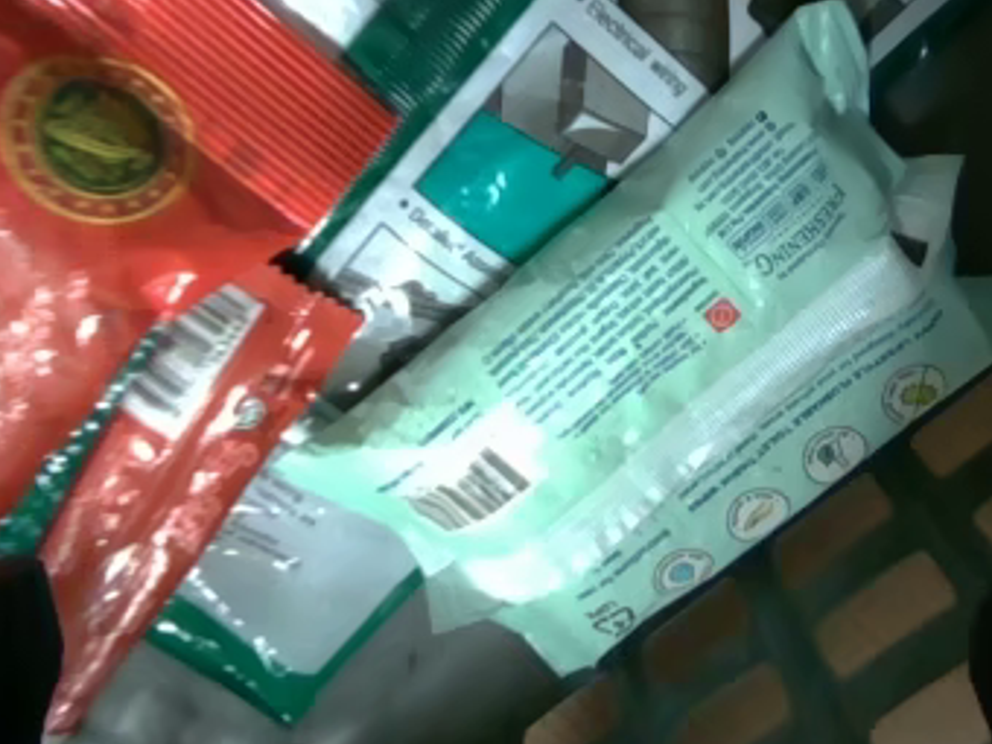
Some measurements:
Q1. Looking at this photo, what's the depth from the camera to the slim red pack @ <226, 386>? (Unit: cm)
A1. 18.0 centimetres.

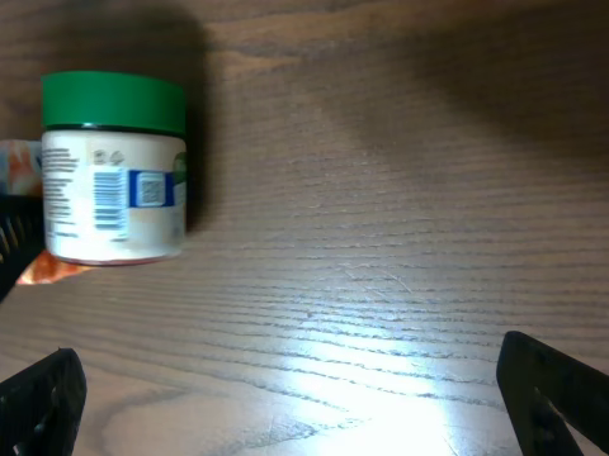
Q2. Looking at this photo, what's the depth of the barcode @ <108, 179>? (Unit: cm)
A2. 17.7 centimetres.

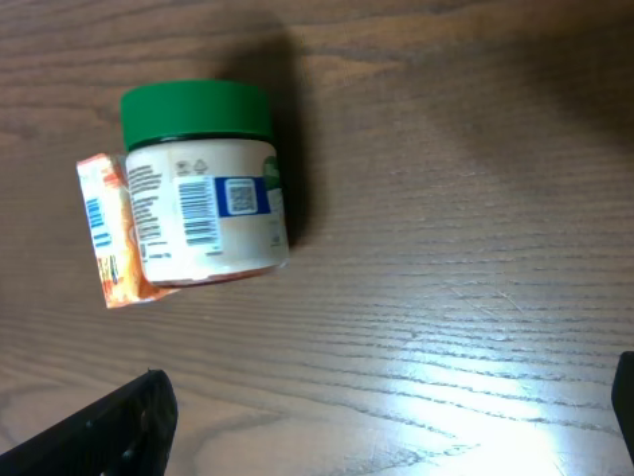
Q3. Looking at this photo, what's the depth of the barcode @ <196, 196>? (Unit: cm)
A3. 17.7 centimetres.

